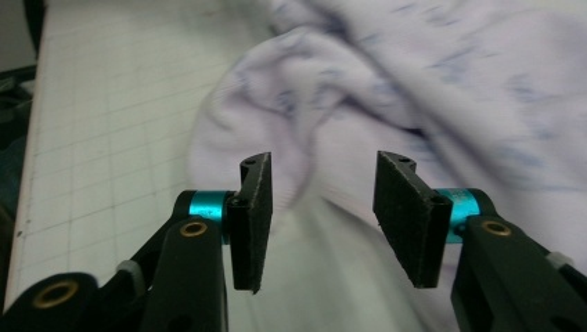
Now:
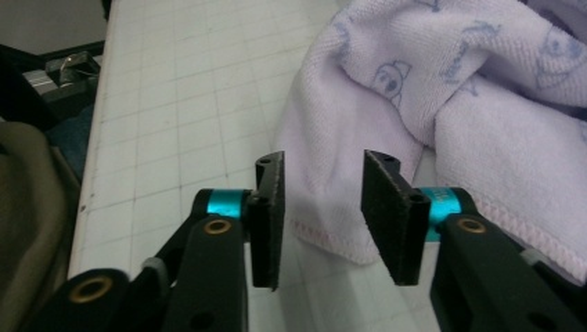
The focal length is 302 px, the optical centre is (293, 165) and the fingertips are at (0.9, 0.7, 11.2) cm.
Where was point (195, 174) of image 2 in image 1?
[127, 195]
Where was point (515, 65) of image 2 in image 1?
[361, 98]
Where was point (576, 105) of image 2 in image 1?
[406, 127]
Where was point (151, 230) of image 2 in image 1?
[87, 246]
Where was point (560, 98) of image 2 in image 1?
[395, 122]
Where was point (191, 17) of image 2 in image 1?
[121, 56]
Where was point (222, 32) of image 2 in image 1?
[150, 69]
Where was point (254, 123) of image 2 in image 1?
[179, 148]
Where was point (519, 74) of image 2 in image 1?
[366, 104]
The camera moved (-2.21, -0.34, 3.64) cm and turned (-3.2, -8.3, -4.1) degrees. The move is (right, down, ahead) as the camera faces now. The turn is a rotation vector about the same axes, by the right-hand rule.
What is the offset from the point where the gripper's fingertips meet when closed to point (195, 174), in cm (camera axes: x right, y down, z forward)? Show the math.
In image 1: (127, 195)
Lens distortion: small
Corrected for the turn = (127, 195) rotated by (3.2, 8.3, 4.1) degrees = (179, 167)
Disparity in x = 179 - 195 = -16 px
Pixels from centre = 179 - 293 = -114 px
Depth = (focal length × move right - pixels from centre × move ahead) / disparity = (302 × (-2.21) - (-114) × 3.64) / (-16) = (-667.42 - (-414.96)) / (-16) = -252.46 / (-16) = 15.8 cm
Right of the camera = (x - centre x) × depth / focal length = (195 - 293) × 15.8 / 302 = -5.1 cm
Down from the camera = (y - centre y) × depth / focal length = (174 - 165) × 15.8 / 302 = 0.5 cm
Offset = (right, down, depth) - fingertips = (-5.1, 0.5, 15.8) - (0.9, 0.7, 11.2) = (-6.0, -0.2, 4.6) cm
If I closed now, would that point be between the fingertips? no
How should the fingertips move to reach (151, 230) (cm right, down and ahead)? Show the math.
In image 1: (87, 246)
Lens distortion: small
Corrected for the turn = (87, 246) rotated by (3.2, 8.3, 4.1) degrees = (144, 210)
Disparity in y = 210 - 230 = -20 px
Pixels from centre = 210 - 165 = 45 px
Depth = (focal length × move down - pixels from centre × move ahead) / disparity = (302 × (-0.34) - 45 × 3.64) / (-20) = (-102.68 - 163.8) / (-20) = -266.48 / (-20) = 13.3 cm
Right of the camera = (x - centre x) × depth / focal length = (151 - 293) × 13.3 / 302 = -6.3 cm
Down from the camera = (y - centre y) × depth / focal length = (230 - 165) × 13.3 / 302 = 2.9 cm
Offset = (right, down, depth) - fingertips = (-6.3, 2.9, 13.3) - (0.9, 0.7, 11.2) = (-7.2, 2.2, 2.1) cm
If I closed now, would that point be between the fingertips? no
